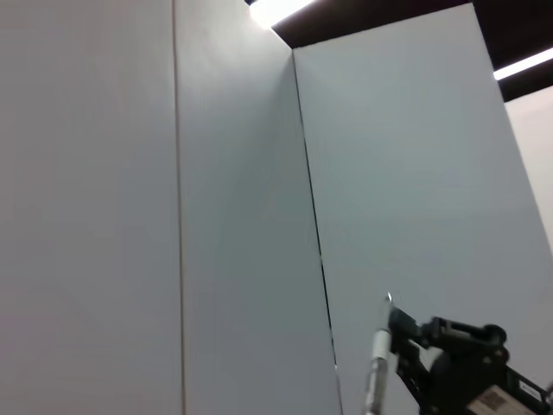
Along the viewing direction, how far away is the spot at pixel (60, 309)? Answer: 49.6 centimeters
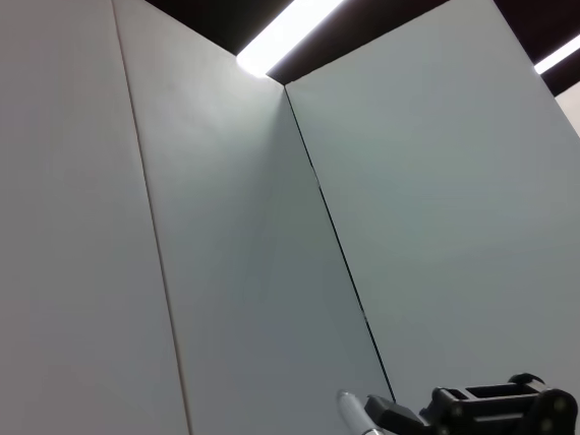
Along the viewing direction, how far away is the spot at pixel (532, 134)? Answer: 93.3 centimeters
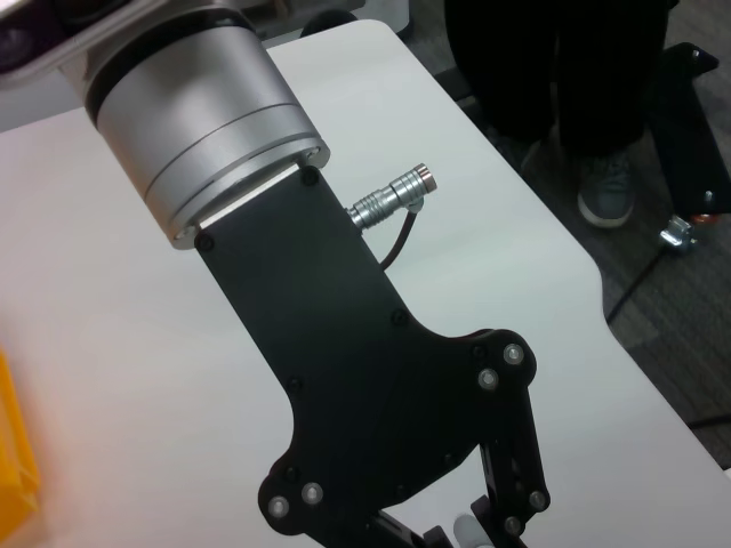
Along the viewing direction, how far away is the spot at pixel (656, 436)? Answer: 38.5 centimeters
